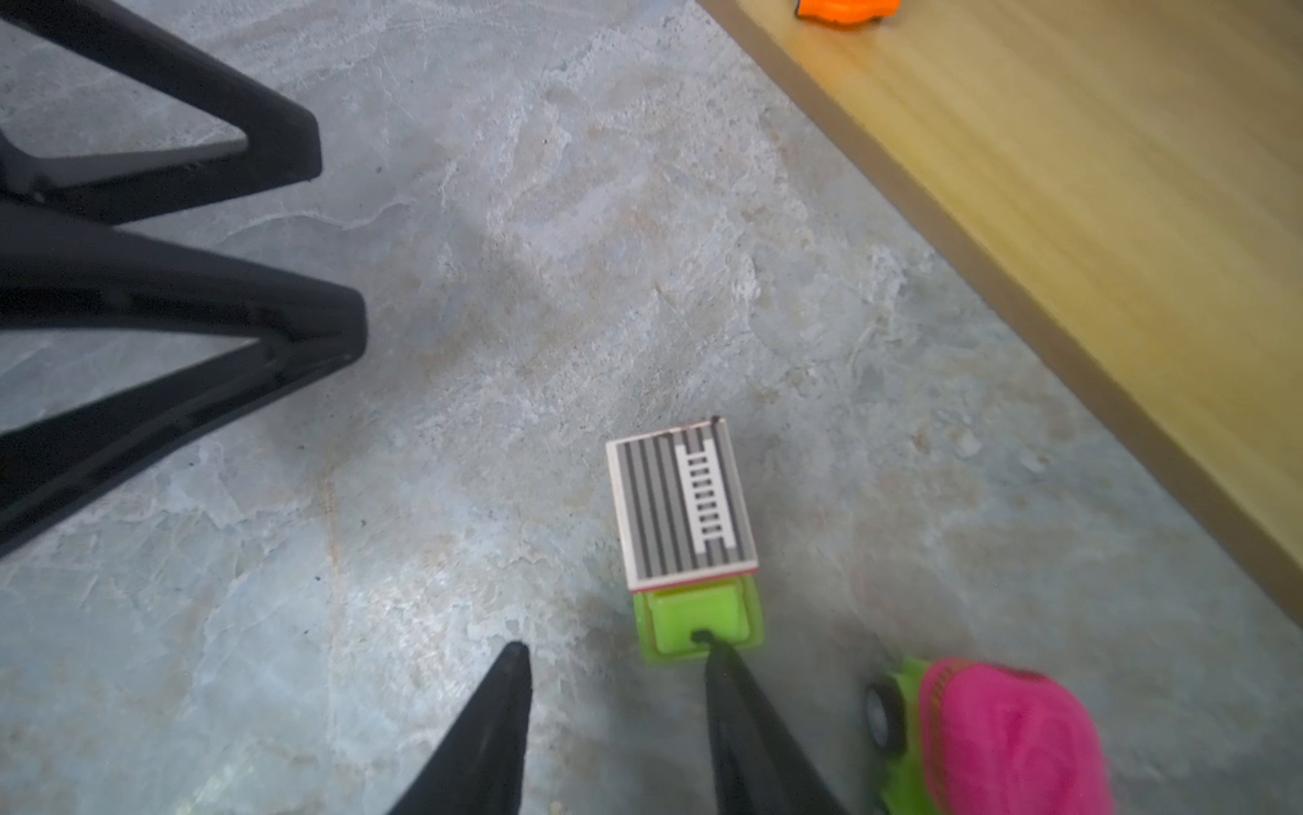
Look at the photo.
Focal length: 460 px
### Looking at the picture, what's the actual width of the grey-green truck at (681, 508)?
1.0 inches

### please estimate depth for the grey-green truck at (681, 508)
3.7 inches

